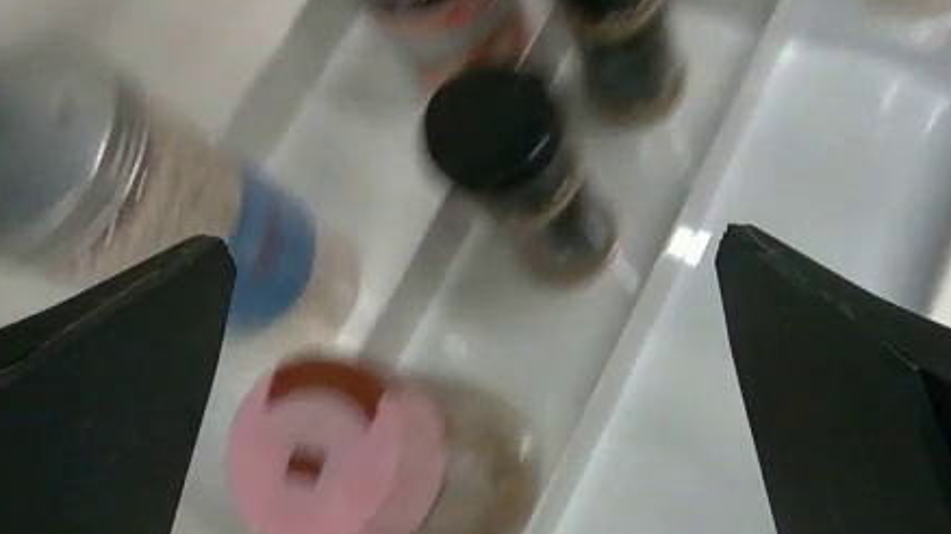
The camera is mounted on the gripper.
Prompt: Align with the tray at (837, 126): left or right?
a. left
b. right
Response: b.

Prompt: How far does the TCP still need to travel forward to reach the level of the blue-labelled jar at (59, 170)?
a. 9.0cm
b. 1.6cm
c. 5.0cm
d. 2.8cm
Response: c.

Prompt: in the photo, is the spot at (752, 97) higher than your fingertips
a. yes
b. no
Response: a.

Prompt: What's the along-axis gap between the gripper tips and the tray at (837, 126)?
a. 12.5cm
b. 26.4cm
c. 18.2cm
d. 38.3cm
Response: a.

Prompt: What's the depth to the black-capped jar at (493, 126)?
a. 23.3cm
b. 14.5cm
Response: a.

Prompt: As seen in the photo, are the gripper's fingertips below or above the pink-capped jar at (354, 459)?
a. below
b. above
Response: b.

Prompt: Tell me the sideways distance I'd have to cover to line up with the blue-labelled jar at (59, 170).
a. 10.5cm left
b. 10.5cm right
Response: a.

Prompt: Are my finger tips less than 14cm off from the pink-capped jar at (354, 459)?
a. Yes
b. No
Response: a.

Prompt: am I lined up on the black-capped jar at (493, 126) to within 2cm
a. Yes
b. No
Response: b.

